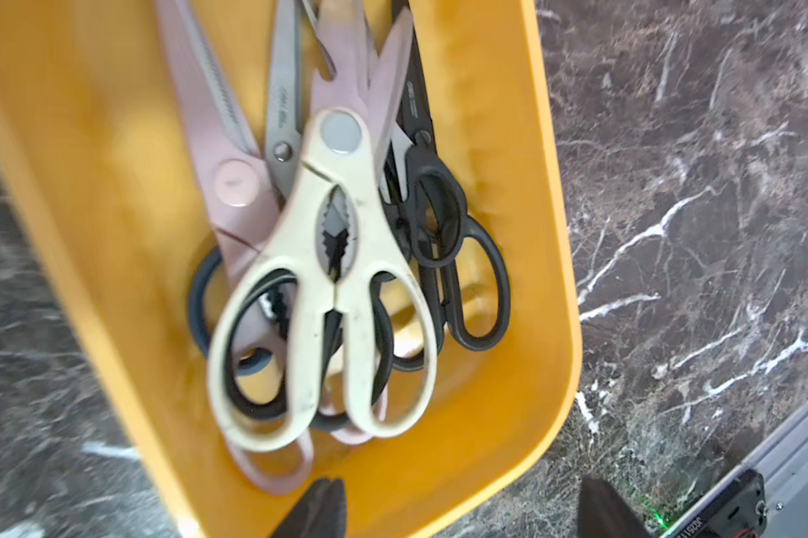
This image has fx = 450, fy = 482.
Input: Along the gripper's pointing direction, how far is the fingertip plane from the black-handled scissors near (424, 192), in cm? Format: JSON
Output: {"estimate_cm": 13.2}
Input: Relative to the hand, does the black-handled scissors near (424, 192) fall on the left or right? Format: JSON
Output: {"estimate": "left"}
